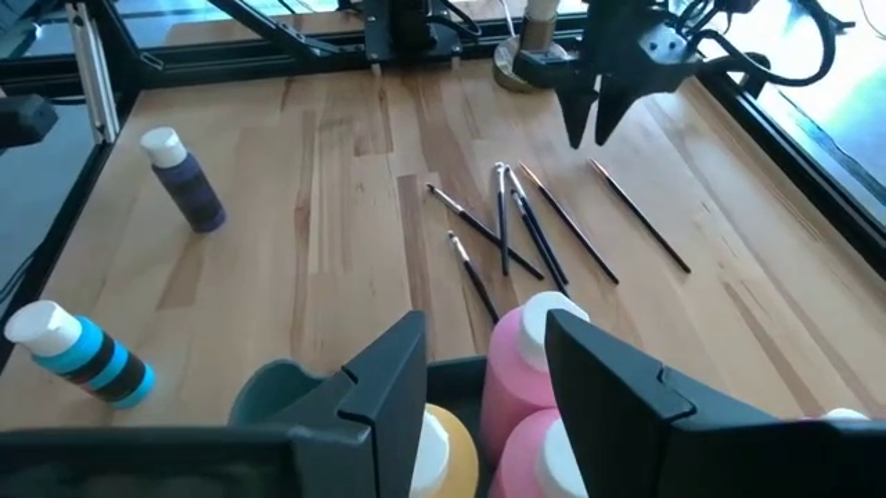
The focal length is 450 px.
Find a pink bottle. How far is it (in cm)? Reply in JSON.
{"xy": [518, 392], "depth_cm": 18.6}
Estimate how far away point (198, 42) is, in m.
0.620
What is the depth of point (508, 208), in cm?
44.0
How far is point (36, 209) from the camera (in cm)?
44.2
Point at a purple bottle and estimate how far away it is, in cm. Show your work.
Position in the image: (173, 161)
Edges: (152, 130), (216, 227)
Apparent span = sqrt((216 - 152)^2 + (227 - 130)^2) = 116 px
Physical span: about 10.1 cm
Distance from the camera = focal length * physical span / apparent span = 450 * 10.1 / 116 = 39.2 cm
